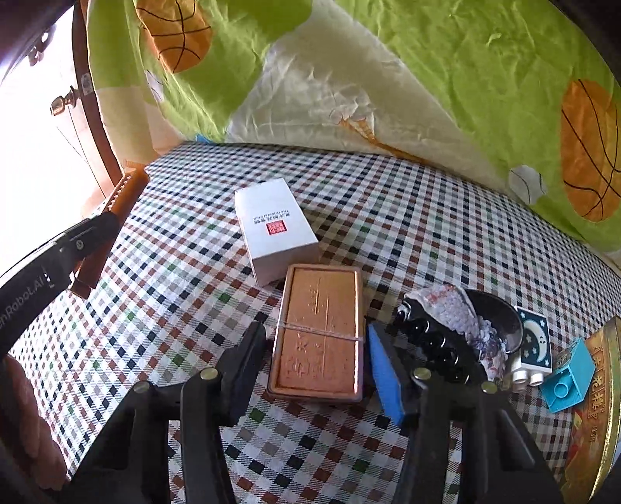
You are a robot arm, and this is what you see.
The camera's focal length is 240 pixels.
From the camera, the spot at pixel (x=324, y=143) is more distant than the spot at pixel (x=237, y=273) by 10 centimeters.
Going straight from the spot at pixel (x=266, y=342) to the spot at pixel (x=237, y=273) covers 6 centimeters.
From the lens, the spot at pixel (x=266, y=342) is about 12 centimeters away.
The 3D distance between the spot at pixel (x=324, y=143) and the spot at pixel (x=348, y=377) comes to 25 centimeters.
